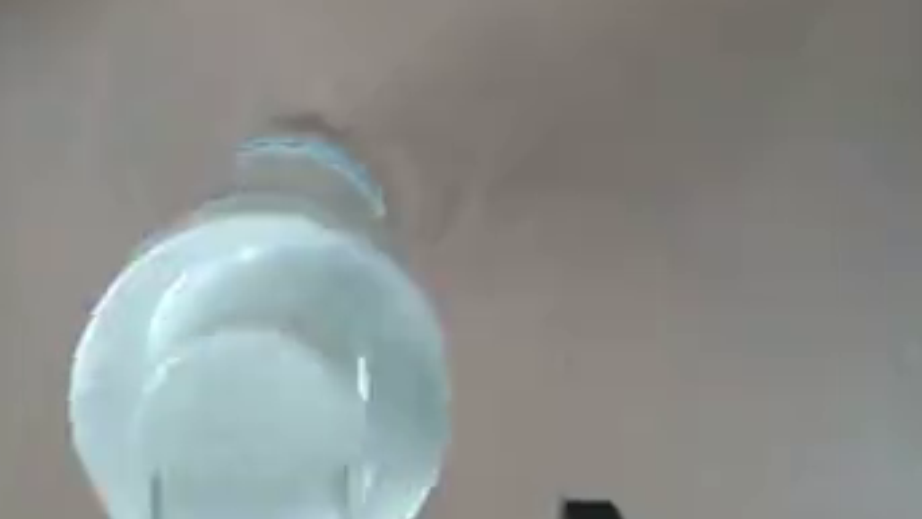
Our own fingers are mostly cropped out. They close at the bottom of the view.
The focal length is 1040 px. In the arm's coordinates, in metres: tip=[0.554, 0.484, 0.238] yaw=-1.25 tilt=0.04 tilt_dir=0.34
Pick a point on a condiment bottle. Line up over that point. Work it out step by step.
Condiment bottle: pixel (256, 412)
Where the gripper would land: (272, 490)
Offset right in the image ≈ -0.002 m
Offset up in the image ≈ 0.012 m
Image right, in the arm's axes = (cos(yaw), sin(yaw)) = (cos(-1.25), sin(-1.25)) = (0.315, -0.949)
Image up, in the arm's axes = (-sin(yaw), cos(yaw)) = (0.949, 0.315)
Move = offset right × image right + offset up × image up = -0.002 × (0.315, -0.949) + 0.012 × (0.949, 0.315) = (0.011, 0.006) m
Goal = tip + move = (0.554, 0.484) + (0.011, 0.006) = (0.565, 0.490) m
Distance to move = √(0.011² + 0.006²) = 0.013 m
Already lined up (within 0.02 m)? 0.013 < 0.02, so yes
